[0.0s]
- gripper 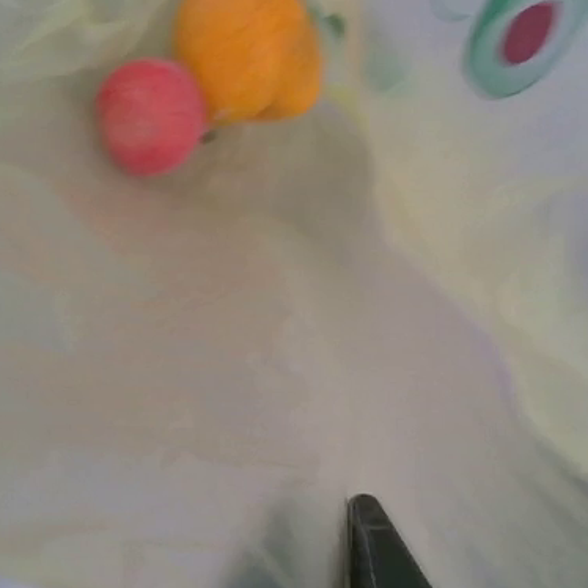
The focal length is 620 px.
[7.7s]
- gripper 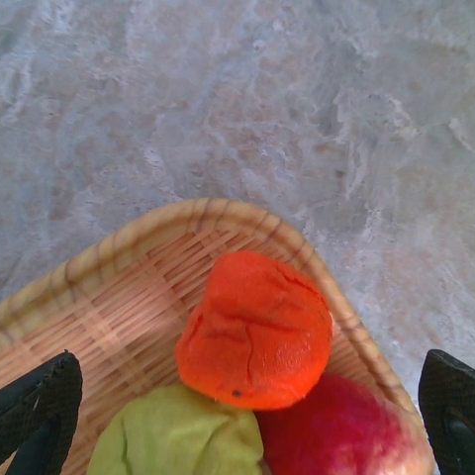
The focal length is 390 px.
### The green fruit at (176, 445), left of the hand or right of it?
My answer: left.

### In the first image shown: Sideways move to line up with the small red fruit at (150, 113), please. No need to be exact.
For the small red fruit at (150, 113): 6cm to the left.

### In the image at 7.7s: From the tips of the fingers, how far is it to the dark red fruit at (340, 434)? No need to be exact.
I estimate 7cm.

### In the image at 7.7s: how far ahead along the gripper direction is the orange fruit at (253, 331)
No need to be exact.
3cm.

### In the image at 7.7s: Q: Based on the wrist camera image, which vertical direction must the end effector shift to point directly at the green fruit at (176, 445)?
Down in the wrist-cam view.

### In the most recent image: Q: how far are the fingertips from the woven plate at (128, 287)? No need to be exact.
I'd put it at 9cm.

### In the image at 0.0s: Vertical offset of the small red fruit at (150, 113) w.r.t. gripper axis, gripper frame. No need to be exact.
Shift 4cm up to line up.

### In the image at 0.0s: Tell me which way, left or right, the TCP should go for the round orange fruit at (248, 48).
I'm going with left.

